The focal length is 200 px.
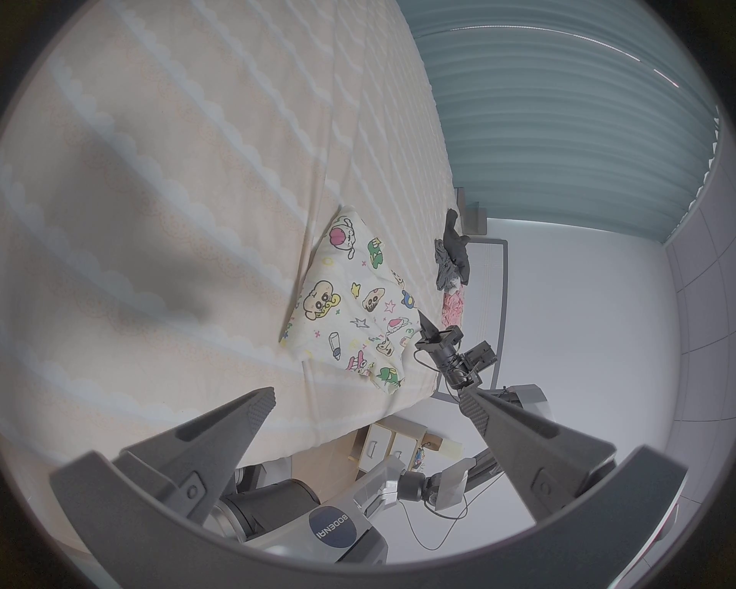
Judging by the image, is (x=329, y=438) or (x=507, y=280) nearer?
(x=329, y=438)

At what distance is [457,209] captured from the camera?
1424 millimetres

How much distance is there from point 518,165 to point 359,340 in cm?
181.1

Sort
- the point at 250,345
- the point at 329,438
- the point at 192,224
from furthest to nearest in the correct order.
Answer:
the point at 329,438 > the point at 250,345 > the point at 192,224

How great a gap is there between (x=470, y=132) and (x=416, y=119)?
95.6 cm

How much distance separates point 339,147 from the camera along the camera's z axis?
247mm

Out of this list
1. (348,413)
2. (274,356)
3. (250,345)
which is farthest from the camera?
(348,413)

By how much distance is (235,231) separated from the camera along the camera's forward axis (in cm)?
15.3

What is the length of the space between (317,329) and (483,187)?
1.986m

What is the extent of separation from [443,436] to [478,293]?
3.916 feet

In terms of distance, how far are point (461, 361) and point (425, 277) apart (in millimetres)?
378

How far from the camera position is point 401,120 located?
1.407 feet

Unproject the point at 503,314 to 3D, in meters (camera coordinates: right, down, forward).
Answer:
(1.077, 0.158, 1.392)

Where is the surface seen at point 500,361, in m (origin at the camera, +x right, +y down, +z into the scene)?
(1.009, 0.508, 1.291)

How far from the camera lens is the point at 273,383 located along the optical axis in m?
0.201

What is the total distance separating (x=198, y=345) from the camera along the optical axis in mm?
131

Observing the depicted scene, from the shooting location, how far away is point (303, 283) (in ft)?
0.751

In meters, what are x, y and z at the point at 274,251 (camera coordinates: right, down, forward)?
(-0.097, -0.045, 0.191)

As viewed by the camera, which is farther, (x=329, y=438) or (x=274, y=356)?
(x=329, y=438)

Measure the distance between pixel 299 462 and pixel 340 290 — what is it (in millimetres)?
1110

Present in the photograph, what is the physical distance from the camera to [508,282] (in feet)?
4.810

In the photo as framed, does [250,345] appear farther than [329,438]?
No

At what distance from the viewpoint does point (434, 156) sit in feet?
2.459
